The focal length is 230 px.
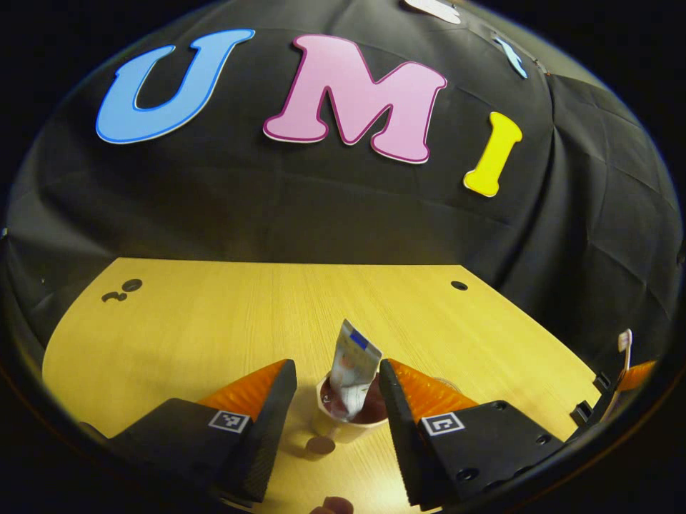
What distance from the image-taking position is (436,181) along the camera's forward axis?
48.9 cm

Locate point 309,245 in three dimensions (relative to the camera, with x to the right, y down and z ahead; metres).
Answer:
(-0.078, -0.032, 0.530)

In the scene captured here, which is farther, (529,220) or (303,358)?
(529,220)

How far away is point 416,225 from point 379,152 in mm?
230

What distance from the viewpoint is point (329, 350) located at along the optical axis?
32.0cm

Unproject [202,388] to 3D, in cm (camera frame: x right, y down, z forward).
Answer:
(-17.9, 18.9, 20.4)

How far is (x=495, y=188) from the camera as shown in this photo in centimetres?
54.1

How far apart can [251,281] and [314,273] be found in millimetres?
151

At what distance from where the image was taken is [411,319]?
0.421 metres

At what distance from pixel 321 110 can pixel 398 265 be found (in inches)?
19.00

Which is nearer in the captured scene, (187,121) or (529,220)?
(187,121)

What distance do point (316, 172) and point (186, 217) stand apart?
29.4 centimetres

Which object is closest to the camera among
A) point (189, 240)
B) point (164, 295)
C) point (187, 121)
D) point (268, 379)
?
point (268, 379)

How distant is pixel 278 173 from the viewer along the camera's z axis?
1.316ft

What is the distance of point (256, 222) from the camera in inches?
18.00

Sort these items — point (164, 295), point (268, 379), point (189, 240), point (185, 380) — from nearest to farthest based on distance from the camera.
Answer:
point (268, 379) < point (185, 380) < point (164, 295) < point (189, 240)

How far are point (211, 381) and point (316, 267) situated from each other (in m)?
0.384

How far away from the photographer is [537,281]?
648mm

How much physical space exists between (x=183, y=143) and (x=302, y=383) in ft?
1.633

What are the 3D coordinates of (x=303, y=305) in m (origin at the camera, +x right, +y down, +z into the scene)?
(-0.074, 0.103, 0.412)

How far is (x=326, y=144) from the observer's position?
0.390 metres

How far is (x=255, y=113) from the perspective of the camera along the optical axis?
31.5 centimetres
